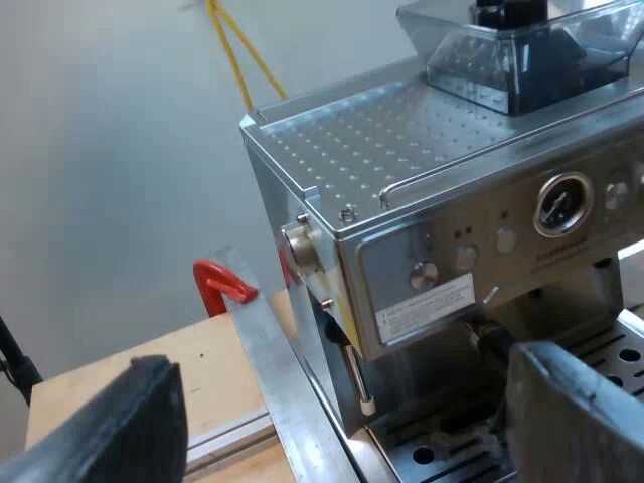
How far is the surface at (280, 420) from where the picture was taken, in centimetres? 60.1 centimetres
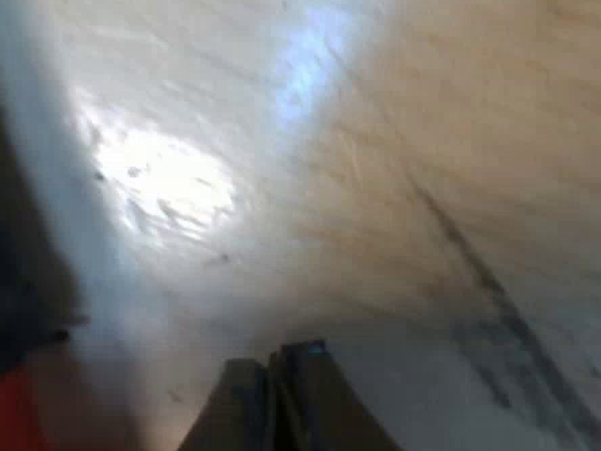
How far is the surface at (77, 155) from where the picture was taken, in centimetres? 12.3 centimetres
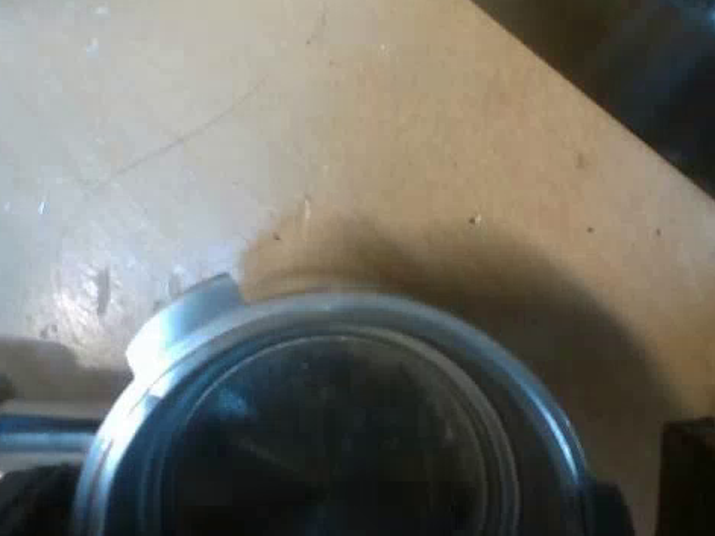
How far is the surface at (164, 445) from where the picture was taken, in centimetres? 10.9 centimetres
